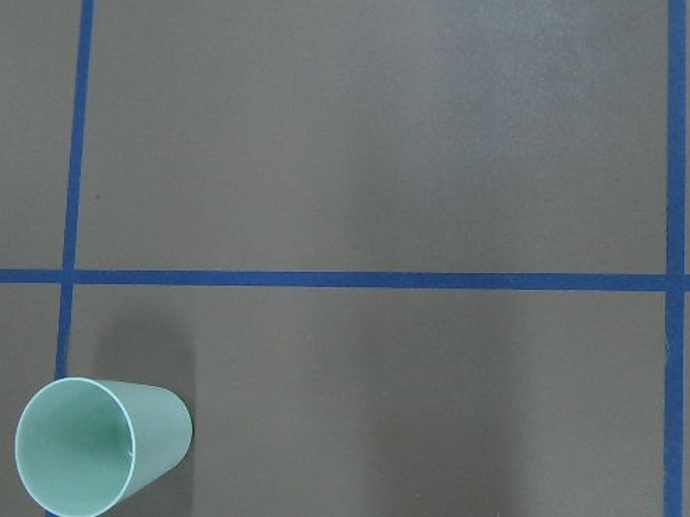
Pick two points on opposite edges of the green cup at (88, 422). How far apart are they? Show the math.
Real size ≈ 7.6 cm
Edge pixels: (61, 379), (134, 493)
Size in the image = sqrt((134 - 61)^2 + (493 - 379)^2) = 135 px
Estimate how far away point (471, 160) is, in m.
0.405
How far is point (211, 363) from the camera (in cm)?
43.4
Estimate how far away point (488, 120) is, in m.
0.404
